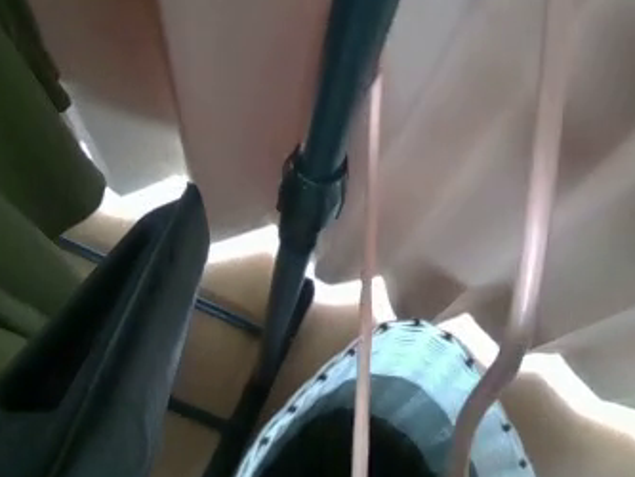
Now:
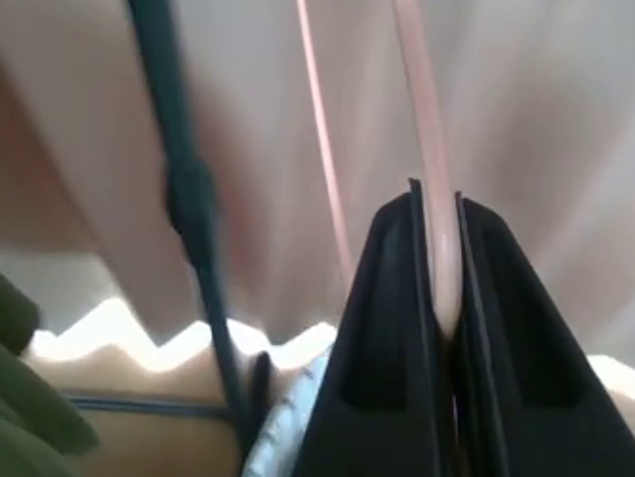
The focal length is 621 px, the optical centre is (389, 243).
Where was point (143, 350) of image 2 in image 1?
hidden
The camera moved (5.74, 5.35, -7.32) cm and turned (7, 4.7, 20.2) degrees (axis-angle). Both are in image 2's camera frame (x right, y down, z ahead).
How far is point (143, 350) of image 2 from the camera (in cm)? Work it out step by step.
Same point in image 1: hidden, so can't triangulate
Depth by eye ~ 106.6 cm
